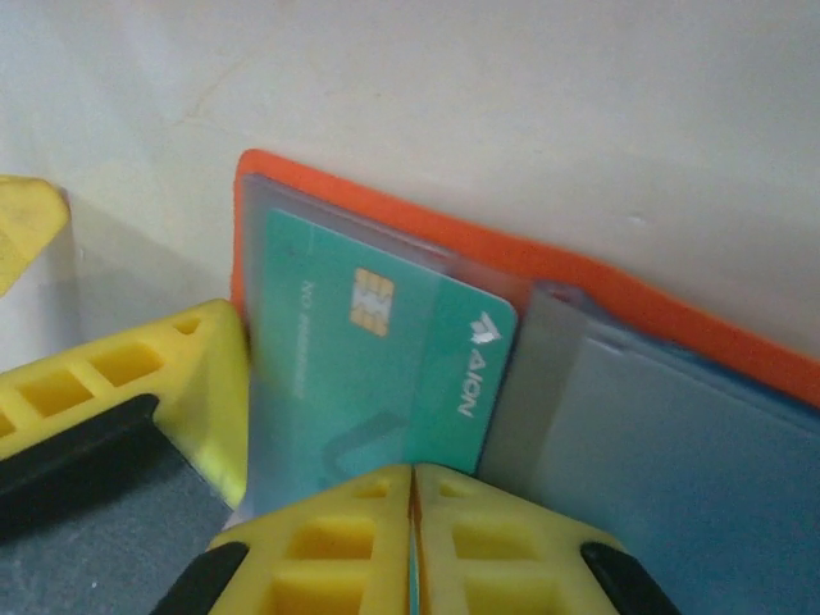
Tell me the sideways offset of the teal credit card relative to the end effector. Answer in centimeters.
Answer: 0.7 cm to the left.
How far forward until the jaws are level with the teal credit card? Answer in centimeters.
Answer: Around 1.0 cm.
Identify whether the end effector should move up or down in the wrist image to point at the teal credit card.
Answer: Up.
